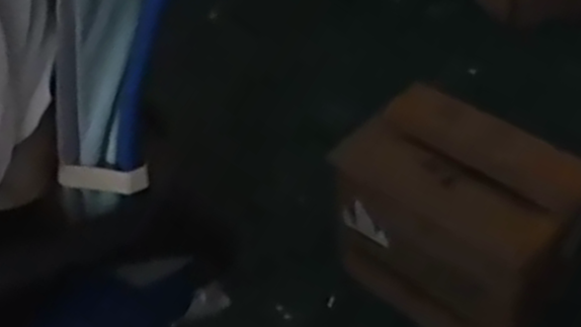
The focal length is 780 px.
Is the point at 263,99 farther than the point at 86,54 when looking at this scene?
Yes

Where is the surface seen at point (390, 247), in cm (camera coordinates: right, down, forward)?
(16.6, 14.0, 128.2)

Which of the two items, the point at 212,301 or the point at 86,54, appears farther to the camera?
the point at 212,301

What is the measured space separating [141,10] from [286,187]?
0.944 meters

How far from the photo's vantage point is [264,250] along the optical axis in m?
1.479

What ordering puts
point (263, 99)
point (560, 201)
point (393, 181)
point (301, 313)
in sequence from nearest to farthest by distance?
point (560, 201) → point (393, 181) → point (301, 313) → point (263, 99)

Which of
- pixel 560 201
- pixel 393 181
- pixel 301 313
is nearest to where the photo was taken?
pixel 560 201

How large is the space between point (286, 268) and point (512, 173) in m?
0.489

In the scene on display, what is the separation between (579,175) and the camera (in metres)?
1.187

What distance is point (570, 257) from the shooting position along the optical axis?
1.448 metres

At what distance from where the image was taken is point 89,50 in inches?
26.57

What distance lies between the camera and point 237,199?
1491mm

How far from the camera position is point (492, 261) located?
1.180 metres

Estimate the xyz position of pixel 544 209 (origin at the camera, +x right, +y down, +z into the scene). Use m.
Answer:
(0.391, 0.070, 1.184)

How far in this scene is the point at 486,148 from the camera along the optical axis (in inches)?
48.15

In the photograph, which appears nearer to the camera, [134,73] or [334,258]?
[134,73]

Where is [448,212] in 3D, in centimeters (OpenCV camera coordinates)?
(26.0, 8.0, 126.7)

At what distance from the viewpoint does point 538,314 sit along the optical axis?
138.9 cm

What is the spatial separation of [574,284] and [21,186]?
103.4 cm

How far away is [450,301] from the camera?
1272mm

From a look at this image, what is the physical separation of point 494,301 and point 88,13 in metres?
0.838

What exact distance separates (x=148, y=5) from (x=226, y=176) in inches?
31.37

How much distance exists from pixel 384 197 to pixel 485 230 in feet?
0.591
